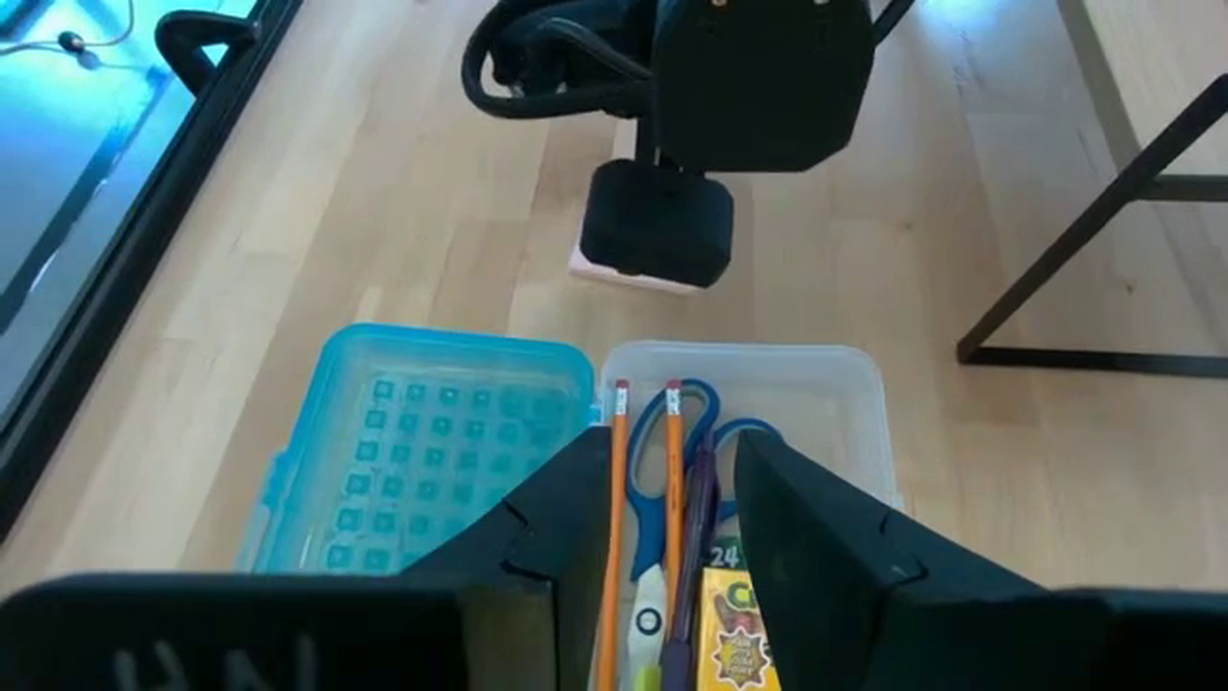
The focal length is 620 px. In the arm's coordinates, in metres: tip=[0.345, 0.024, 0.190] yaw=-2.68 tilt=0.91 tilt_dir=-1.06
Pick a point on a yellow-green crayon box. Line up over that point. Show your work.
Yellow-green crayon box: pixel (732, 624)
Where the gripper would land: (672, 623)
Gap right in the picture ≈ 0.023 m
Gap up in the picture ≈ -0.004 m
Picture right, in the arm's axes = (cos(yaw), sin(yaw)) = (cos(-2.68), sin(-2.68)) = (-0.895, -0.445)
Picture up, in the arm's axes = (-sin(yaw), cos(yaw)) = (0.445, -0.895)
Move = gap right × picture right + gap up × picture up = 0.023 × (-0.895, -0.445) + (-0.004) × (0.445, -0.895) = (-0.022, -0.007) m
New position = tip + move = (0.345, 0.024) + (-0.022, -0.007) = (0.323, 0.017) m
Distance to move = √((-0.022)² + (-0.007)²) = 0.023 m
Lined up to begin with (within 0.02 m)? 0.023 ≥ 0.02, so no
